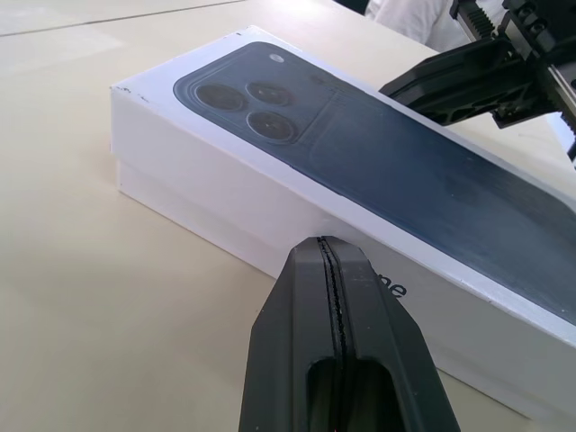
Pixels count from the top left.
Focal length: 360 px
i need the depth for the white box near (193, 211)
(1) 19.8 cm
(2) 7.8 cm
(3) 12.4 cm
(3)
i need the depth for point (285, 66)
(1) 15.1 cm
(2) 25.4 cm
(1)
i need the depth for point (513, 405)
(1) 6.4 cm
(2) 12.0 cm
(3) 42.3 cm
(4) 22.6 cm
(2)
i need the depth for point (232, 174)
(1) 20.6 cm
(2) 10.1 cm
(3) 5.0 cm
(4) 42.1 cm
(2)
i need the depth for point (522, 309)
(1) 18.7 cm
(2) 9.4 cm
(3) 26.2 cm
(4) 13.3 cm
(2)
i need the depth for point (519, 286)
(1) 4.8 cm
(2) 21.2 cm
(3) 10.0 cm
(3)
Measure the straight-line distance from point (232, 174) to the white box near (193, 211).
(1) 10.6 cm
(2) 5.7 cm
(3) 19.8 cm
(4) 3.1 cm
(4)
